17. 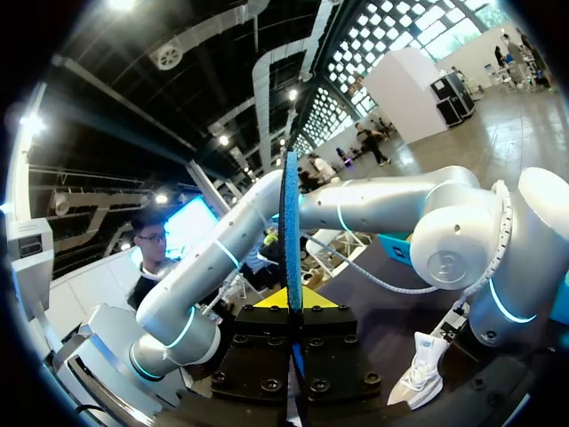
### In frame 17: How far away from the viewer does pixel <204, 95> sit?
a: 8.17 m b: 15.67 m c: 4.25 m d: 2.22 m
c

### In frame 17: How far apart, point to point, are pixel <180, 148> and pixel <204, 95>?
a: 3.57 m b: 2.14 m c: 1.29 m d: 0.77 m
b

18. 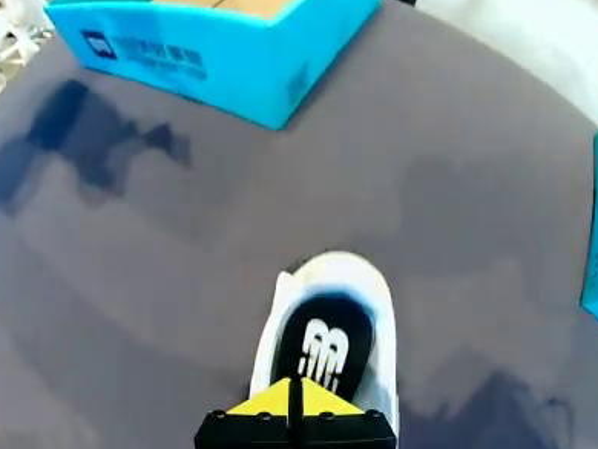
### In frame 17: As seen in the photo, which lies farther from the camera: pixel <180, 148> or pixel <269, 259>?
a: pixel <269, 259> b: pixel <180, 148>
b

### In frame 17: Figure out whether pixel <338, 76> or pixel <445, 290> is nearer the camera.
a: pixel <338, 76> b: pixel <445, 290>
b

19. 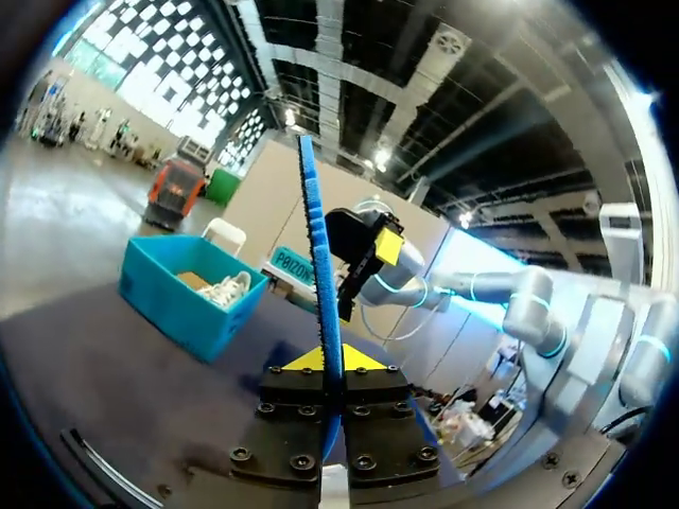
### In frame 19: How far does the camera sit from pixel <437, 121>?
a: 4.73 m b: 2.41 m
a

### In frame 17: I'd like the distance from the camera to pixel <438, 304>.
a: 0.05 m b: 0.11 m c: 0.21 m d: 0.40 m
d

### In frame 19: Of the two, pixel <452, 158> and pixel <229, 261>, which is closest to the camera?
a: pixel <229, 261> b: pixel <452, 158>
a

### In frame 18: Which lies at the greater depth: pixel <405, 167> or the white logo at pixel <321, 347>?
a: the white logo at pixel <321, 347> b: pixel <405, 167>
b

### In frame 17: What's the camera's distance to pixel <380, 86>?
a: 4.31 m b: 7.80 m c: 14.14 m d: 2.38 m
a

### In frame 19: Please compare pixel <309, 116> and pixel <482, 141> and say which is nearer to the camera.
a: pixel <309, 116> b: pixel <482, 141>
b

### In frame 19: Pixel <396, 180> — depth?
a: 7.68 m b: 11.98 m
a

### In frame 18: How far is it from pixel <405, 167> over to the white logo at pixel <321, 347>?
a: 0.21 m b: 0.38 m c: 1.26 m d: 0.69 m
a

